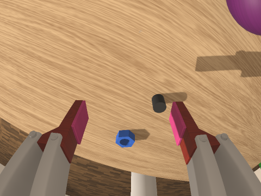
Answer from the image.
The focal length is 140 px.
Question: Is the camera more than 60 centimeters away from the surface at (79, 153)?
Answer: No

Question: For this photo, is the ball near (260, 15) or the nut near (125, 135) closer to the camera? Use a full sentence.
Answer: For the ball near (260, 15) versus the nut near (125, 135), closer to the camera is the ball.

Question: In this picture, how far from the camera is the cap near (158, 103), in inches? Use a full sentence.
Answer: The cap near (158, 103) is at a depth of 6.2 inches.

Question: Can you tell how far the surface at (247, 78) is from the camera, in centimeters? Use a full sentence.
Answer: In camera coordinates, the surface at (247, 78) has a depth of 15.2 centimeters.

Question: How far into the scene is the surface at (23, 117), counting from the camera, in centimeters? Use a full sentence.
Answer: The distance from the camera to the surface at (23, 117) is 20.6 centimeters.

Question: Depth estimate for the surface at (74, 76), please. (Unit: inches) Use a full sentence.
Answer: The surface at (74, 76) appears at a camera distance of 6.3 inches.

